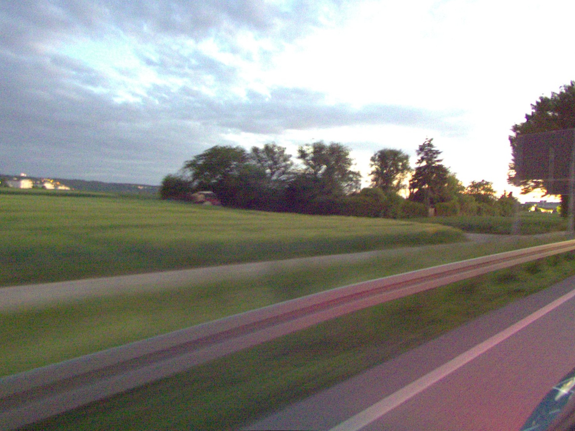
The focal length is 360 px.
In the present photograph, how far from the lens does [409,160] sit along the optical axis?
80.4 m

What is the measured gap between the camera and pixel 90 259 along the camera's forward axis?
11.0 meters

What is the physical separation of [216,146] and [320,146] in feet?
58.0

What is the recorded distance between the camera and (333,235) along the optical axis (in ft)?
61.5

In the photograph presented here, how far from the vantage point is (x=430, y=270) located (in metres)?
9.07

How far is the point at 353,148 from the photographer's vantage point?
51899 millimetres

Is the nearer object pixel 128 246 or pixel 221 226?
pixel 128 246

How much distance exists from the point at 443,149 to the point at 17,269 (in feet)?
244

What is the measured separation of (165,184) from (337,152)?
2859 centimetres

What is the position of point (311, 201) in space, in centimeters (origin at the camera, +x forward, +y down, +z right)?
(4974, -185, 326)

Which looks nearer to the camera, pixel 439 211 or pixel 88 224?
pixel 88 224

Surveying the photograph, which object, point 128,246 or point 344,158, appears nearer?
point 128,246

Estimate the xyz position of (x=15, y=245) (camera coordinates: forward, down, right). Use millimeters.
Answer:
(11283, 931, -8783)

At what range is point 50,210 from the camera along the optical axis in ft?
76.8

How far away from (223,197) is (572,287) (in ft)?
159

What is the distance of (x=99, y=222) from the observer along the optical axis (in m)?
18.9

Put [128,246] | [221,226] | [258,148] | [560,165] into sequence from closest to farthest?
[128,246]
[560,165]
[221,226]
[258,148]

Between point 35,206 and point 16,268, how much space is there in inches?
734

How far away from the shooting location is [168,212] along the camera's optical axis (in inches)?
1147

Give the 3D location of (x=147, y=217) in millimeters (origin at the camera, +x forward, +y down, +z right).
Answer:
(22893, 86, -9077)

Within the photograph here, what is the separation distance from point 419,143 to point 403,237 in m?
56.7

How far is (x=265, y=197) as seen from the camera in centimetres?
4936

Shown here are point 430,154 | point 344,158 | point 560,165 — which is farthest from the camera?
point 430,154
